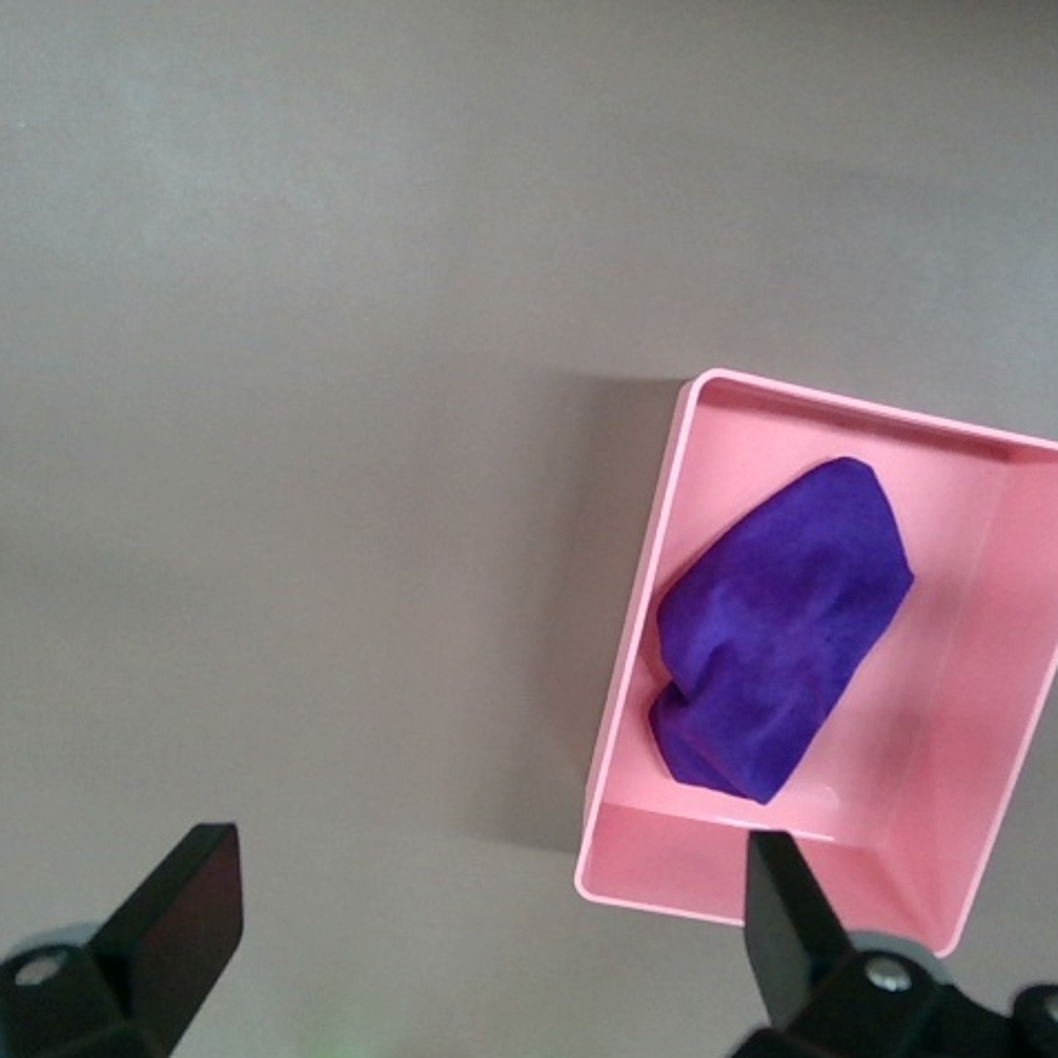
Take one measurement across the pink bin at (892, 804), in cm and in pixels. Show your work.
Physical span ≈ 24.0 cm
Edge pixels: (627, 624), (1035, 720)
Span in the image = √((1035 − 627)² + (720 − 624)²) = 419 px
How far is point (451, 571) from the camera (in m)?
0.571
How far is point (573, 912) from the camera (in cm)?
63.3
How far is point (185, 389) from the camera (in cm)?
54.1
